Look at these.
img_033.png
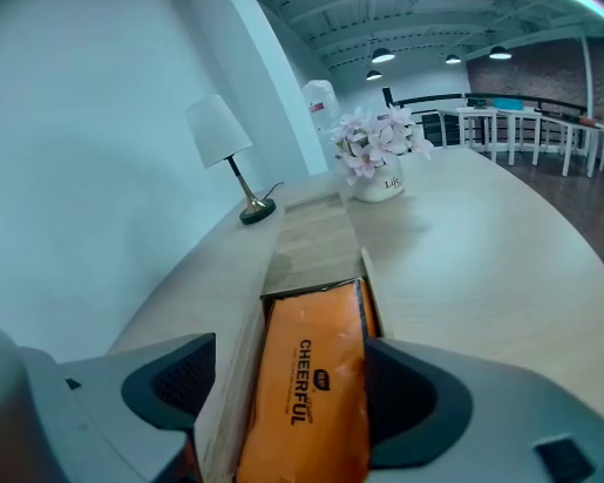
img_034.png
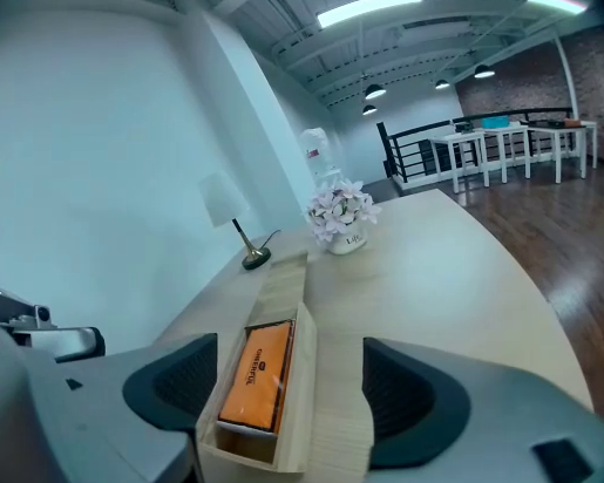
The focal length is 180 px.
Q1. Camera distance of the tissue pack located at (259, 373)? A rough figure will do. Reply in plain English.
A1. About 19 cm.

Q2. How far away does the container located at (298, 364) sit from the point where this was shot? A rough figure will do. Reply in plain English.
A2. Depth: 20 cm.

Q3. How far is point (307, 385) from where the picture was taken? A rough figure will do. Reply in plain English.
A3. About 20 cm.

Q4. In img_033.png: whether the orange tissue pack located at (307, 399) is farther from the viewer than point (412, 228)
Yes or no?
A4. no

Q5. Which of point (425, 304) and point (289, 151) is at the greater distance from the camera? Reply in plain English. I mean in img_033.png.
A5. That's point (289, 151).

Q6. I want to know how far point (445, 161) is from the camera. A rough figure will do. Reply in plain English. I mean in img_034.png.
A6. About 244 cm.

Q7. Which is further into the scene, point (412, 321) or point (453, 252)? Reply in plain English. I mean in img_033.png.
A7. point (453, 252)

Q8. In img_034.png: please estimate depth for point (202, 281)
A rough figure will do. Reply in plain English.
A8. Approximately 73 cm.

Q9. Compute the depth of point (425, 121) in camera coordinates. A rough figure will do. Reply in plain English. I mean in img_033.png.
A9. About 267 cm from the camera.

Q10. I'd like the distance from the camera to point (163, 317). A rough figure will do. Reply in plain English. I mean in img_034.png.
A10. I'd say 54 cm.

